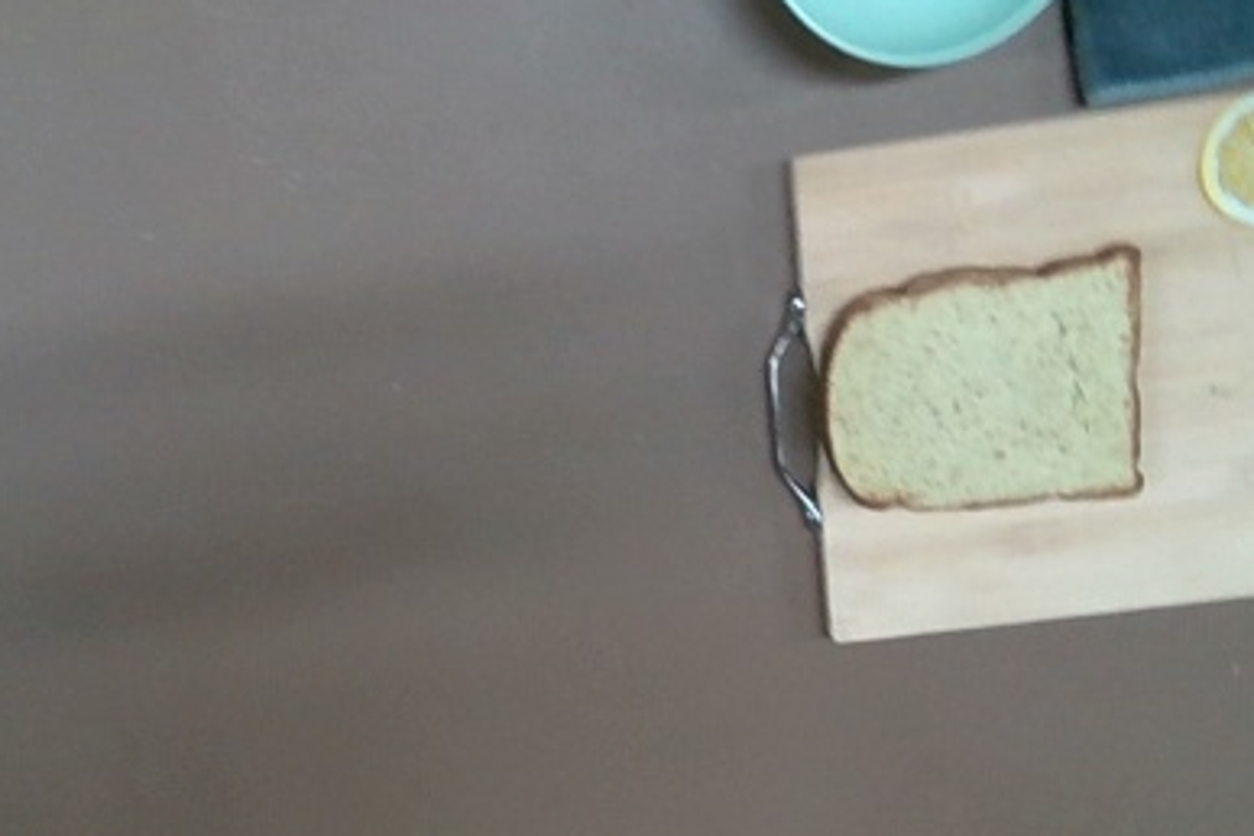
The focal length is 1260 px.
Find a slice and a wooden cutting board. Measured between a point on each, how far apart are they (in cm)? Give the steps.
Slice: at (986, 380), depth ≈ 56.3 cm
Wooden cutting board: at (1245, 306), depth ≈ 56.5 cm
Offset across the image ≈ 12.4 cm
Depth offset = 56.5 − 56.3 = 0.2 cm
Straight-line distance = √(offset across the image² + depth offset²) = √(12.4² + 0.2²) = 12.4 cm
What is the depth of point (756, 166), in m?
0.57
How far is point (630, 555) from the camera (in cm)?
62.1
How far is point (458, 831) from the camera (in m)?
0.67
